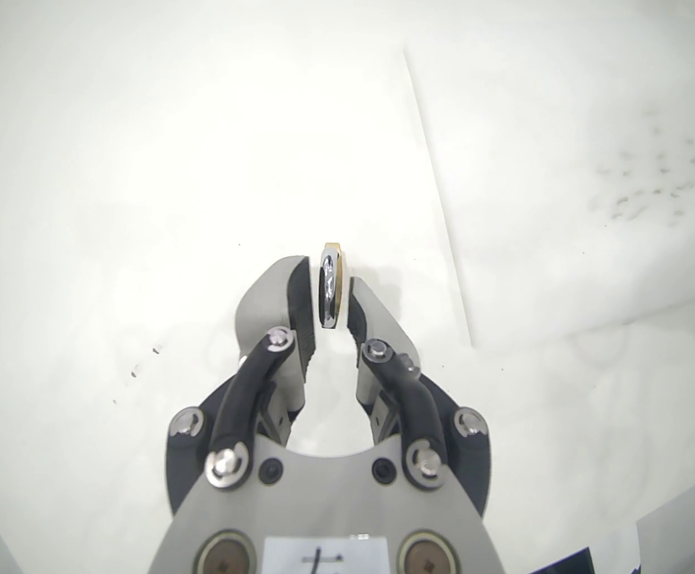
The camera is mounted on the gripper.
Prompt: The shackle at column 328, row 298 closer than point column 169, row 75? Answer in JSON.
Response: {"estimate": true}

Prompt: Point column 449, row 231 is how far from the camera? (in inches) Answer in JSON.
Response: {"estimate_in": 6.6}

Prompt: Compute the depth of point column 170, row 223 in camera coordinates. (in inches) Answer in JSON.
Response: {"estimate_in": 6.4}

Prompt: Between point column 89, row 112 and the shackle at column 328, row 298, how far is it? (in inches) Answer in JSON.
Response: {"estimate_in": 8.4}

Prompt: How far away from the viewer does point column 143, row 464 sit? (in inches) Answer in JSON.
Response: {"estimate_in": 6.8}

Prompt: Point column 99, row 464 is how far from the camera? (in inches) Answer in JSON.
Response: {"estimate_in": 6.7}

Prompt: Point column 89, row 112 is how far from the camera? (in inches) Answer in JSON.
Response: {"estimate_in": 6.2}

Prompt: Quick one: depth of point column 158, row 452? (in inches) Answer in JSON.
Response: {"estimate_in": 6.7}

